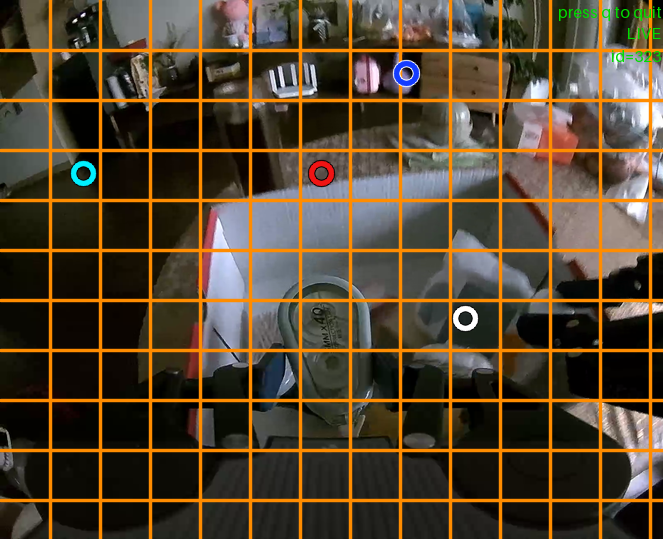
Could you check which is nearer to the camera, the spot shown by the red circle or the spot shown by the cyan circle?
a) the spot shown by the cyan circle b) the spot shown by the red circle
b)
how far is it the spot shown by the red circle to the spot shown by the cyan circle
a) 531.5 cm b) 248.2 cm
b)
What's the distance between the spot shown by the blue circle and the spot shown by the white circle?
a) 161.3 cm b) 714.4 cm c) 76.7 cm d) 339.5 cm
a)
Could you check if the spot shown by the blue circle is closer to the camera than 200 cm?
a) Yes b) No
a)
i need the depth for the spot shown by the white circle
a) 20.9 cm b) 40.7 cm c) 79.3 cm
a)
